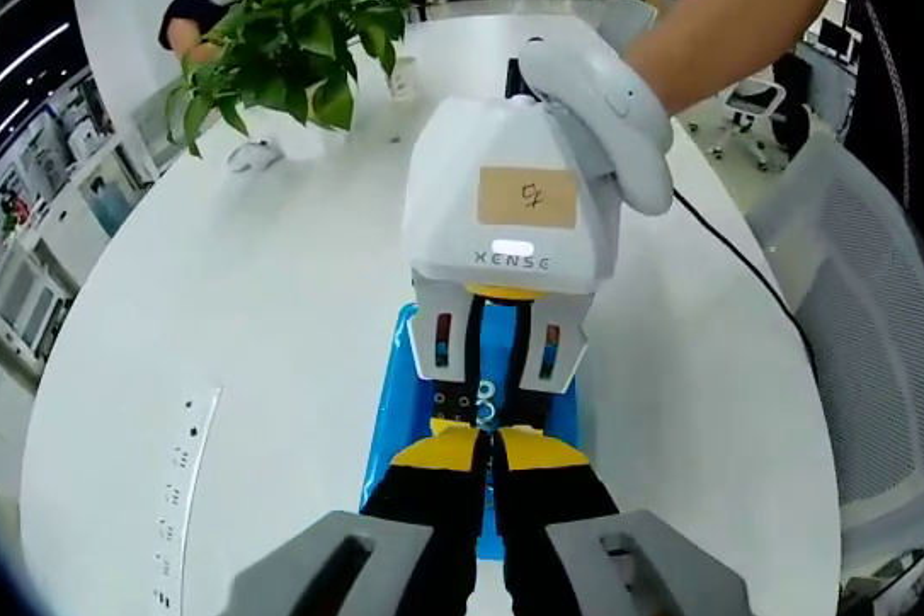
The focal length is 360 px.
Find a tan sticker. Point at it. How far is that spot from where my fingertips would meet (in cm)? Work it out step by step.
Where the fingertips would meet: at (497, 437), depth: about 11.6 cm
Tan sticker: at (516, 196), depth: about 9.1 cm
Forward = object depth - fingertip depth = 9.1 - 11.6 = -2.5 cm
Right of the fingertips: about 0.4 cm
Down from the fingertips: about -7.7 cm
Distance = sqrt(forward^2 + right^2 + down^2) = sqrt((-2.5)^2 + 0.4^2 + (-7.7)^2) = 8.1 cm
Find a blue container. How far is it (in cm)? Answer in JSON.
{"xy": [405, 405], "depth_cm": 23.4}
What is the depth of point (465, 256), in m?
0.092
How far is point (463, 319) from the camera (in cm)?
16.3
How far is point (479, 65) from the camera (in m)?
0.760
